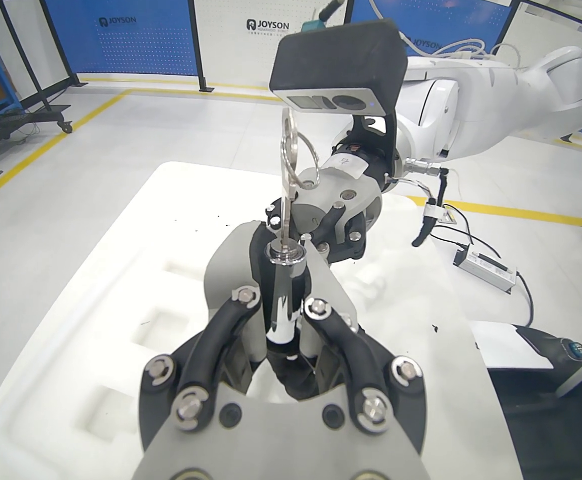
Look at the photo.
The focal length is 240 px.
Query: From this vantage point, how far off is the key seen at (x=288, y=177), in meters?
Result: 0.095 m
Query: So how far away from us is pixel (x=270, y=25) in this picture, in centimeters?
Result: 225.0 cm
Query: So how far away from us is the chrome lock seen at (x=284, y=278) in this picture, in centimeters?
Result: 9.4 cm
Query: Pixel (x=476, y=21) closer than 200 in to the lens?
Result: Yes
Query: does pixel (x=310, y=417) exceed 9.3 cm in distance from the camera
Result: No
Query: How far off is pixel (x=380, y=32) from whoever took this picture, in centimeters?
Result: 10.4 cm
